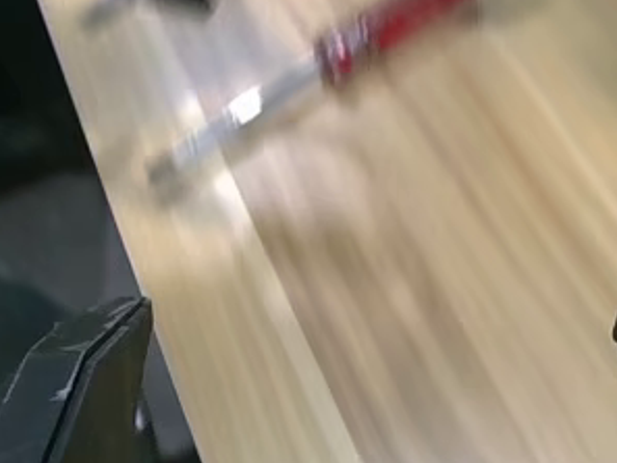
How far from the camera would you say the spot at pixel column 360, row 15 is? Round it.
Close to 16in.
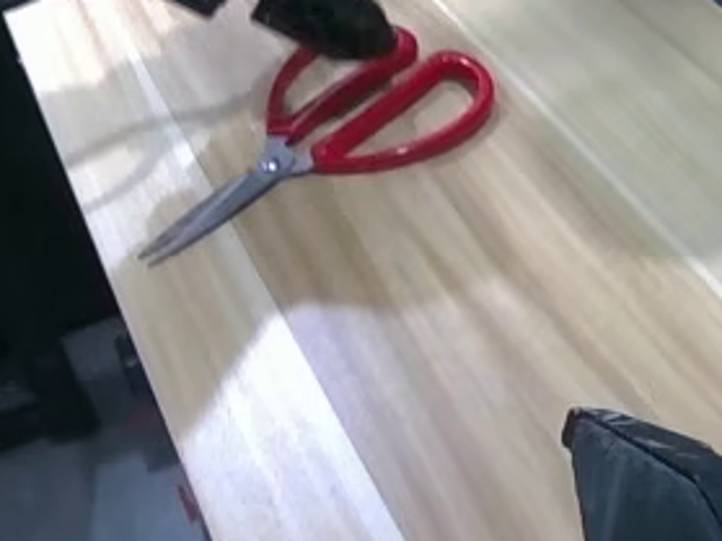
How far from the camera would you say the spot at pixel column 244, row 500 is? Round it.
Close to 13in.
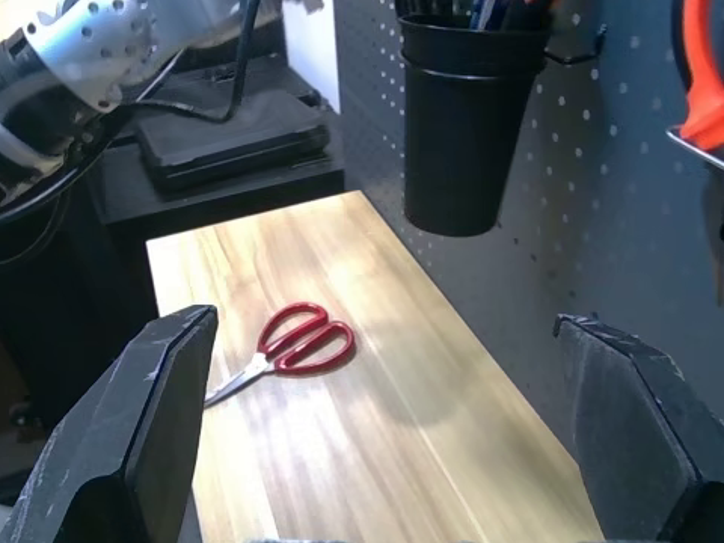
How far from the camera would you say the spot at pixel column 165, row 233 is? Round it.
Close to 41in.
